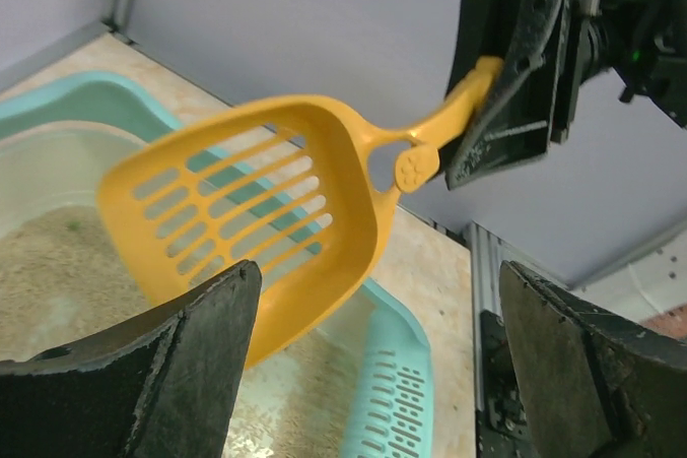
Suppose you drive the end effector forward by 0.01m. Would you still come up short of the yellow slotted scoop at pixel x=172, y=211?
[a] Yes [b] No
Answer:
[a] Yes
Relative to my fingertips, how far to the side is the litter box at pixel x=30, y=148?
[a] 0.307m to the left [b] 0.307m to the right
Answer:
[a] 0.307m to the left
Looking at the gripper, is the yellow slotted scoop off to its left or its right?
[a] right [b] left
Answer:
[b] left
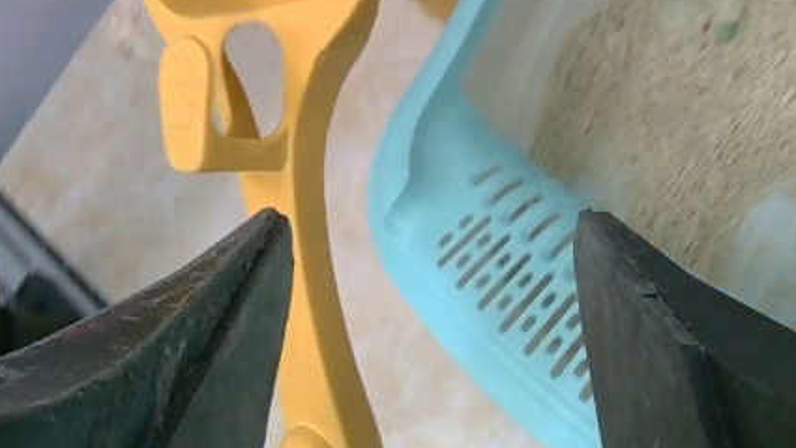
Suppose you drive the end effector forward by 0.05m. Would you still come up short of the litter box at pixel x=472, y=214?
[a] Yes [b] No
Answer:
[a] Yes
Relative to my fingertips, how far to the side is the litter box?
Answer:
0.010m to the right
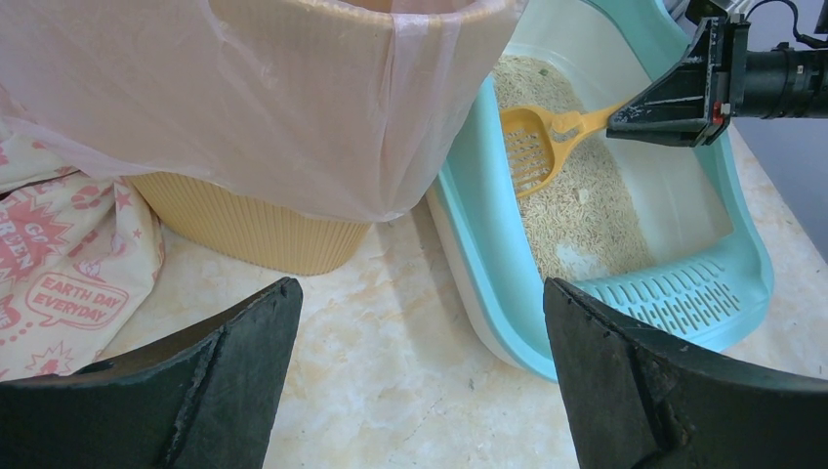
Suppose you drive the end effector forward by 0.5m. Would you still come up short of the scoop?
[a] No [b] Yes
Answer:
[a] No
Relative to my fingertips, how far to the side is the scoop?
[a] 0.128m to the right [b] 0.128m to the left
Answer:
[a] 0.128m to the right
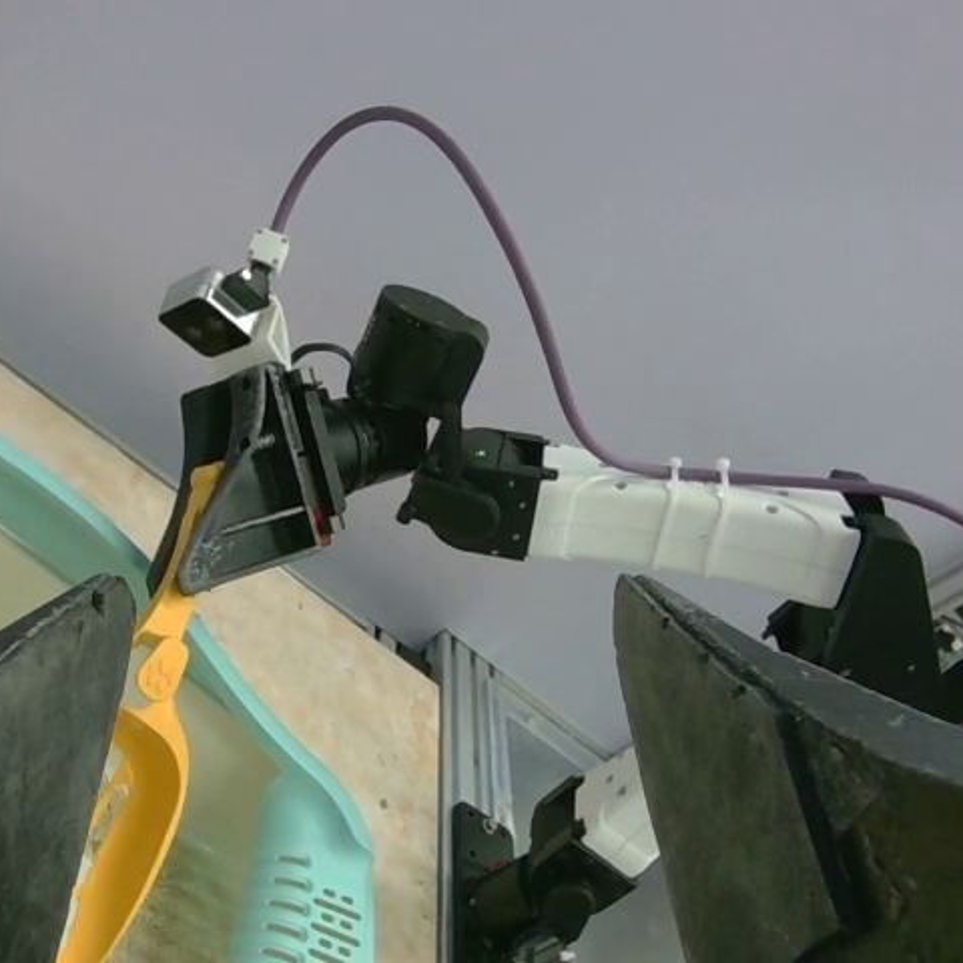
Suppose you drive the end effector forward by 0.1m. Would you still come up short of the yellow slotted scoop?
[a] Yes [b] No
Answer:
[b] No
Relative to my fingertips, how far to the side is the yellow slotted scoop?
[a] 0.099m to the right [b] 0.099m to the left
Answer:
[b] 0.099m to the left
